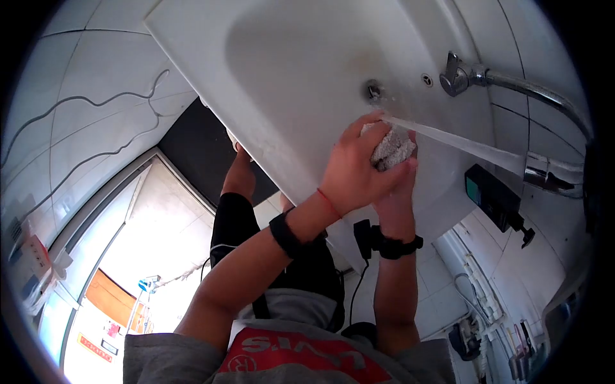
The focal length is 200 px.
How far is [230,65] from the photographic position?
9.15 inches

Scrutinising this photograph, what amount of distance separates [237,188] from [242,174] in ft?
0.39

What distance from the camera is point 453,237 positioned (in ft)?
2.63

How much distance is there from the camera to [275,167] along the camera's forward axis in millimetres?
316

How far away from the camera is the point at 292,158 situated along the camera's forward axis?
0.32m

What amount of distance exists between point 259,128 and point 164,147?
1119 mm

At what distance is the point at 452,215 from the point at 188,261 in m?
2.11

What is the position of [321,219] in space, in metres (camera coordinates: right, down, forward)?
(0.027, 0.038, 0.244)

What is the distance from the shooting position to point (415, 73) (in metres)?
0.28

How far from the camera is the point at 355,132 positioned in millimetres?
233

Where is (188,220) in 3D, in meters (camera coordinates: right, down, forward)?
(-0.878, 0.244, 1.354)

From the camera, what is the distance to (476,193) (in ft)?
1.05

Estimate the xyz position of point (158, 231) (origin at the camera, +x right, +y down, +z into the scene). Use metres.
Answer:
(-1.311, 0.390, 1.449)

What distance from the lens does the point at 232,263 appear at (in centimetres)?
24.5

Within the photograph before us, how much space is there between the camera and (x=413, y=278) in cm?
27.5
